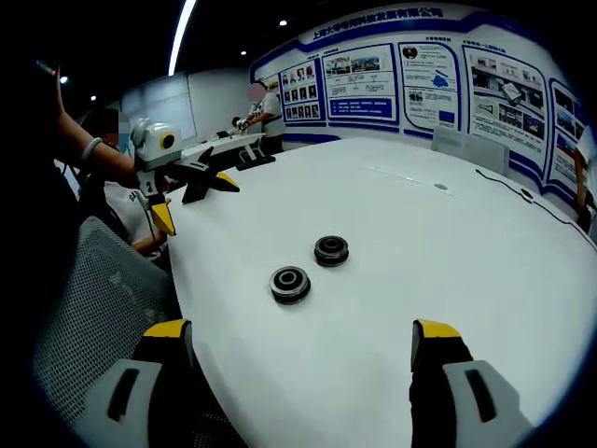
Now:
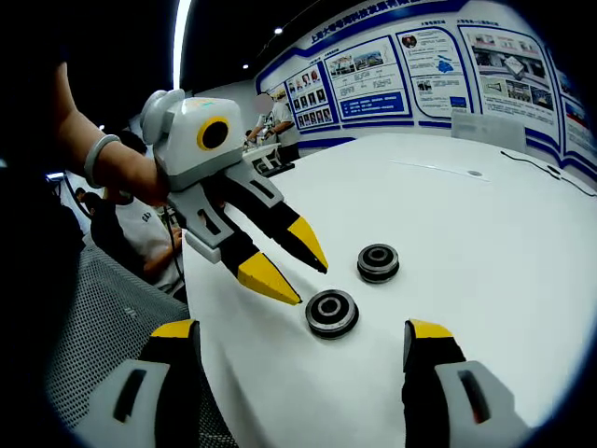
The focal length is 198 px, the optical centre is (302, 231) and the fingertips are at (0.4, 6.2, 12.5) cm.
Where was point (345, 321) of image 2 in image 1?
[298, 289]
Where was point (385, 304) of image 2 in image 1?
[333, 282]
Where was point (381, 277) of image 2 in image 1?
[332, 262]
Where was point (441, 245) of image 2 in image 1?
[389, 243]
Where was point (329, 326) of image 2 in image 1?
[286, 291]
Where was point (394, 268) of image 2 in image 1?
[343, 255]
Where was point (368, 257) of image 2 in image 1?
[323, 245]
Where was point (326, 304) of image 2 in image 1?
[286, 276]
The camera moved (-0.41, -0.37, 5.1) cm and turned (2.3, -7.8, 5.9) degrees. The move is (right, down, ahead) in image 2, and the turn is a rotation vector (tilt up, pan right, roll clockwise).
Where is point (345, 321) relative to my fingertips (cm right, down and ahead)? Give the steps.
Same point in image 1: (298, 289)
Lens distortion: too large to triangulate
Estimated depth ~ 13.5 cm
Right of the camera ~ 3.2 cm
Down from the camera ~ 6.7 cm
From the fingertips = (right, down, depth) - fingertips = (3.2, 6.7, 13.5) - (0.4, 6.2, 12.5) = (2.8, 0.5, 1.0) cm
Between the fingers? maybe
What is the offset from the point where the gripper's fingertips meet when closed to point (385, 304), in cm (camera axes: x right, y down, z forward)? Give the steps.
Same point in image 1: (333, 282)
Lens distortion: too large to triangulate
Estimated depth ~ 15.5 cm
Right of the camera ~ 7.4 cm
Down from the camera ~ 6.5 cm
From the fingertips = (right, down, depth) - fingertips = (7.4, 6.5, 15.5) - (0.4, 6.2, 12.5) = (7.0, 0.3, 3.0) cm
Between the fingers? no
